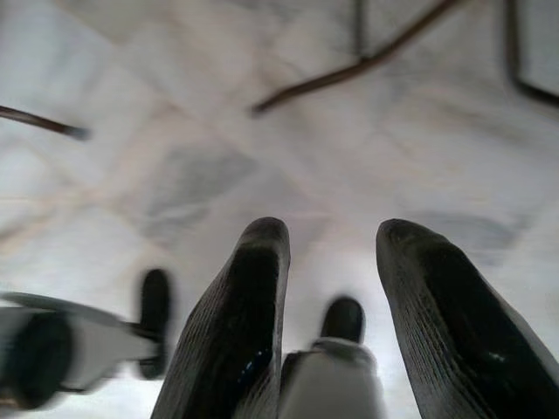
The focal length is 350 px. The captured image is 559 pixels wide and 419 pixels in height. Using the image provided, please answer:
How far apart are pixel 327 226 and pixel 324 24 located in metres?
0.477

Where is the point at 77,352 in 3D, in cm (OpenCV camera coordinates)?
(-19.9, 14.4, 34.5)

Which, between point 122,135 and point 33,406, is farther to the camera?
point 122,135

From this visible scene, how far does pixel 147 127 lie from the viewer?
0.783m

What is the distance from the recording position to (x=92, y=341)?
0.369 meters

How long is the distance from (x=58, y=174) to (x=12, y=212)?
0.426 feet

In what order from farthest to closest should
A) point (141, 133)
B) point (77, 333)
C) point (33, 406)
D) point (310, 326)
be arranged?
point (141, 133) > point (310, 326) > point (77, 333) > point (33, 406)

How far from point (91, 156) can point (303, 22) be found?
56.8 cm

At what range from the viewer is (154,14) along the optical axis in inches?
32.84

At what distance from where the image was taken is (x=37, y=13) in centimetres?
86.1

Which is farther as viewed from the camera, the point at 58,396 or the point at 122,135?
the point at 122,135

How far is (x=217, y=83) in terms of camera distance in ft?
2.616

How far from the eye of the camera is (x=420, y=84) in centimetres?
77.2

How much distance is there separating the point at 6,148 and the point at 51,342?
2.276 ft

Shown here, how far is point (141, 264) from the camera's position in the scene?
68.4 cm

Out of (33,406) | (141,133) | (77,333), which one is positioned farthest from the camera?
(141,133)

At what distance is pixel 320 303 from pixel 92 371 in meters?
0.375

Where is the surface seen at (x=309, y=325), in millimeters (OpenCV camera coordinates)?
(52, 211, 622)

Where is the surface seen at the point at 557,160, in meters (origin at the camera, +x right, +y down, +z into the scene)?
(0.557, -0.091, 0.705)

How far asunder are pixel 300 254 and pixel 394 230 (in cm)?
56.6

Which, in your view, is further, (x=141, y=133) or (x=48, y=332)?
(x=141, y=133)

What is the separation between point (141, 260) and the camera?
0.686 m

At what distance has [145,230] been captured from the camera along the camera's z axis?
702 mm
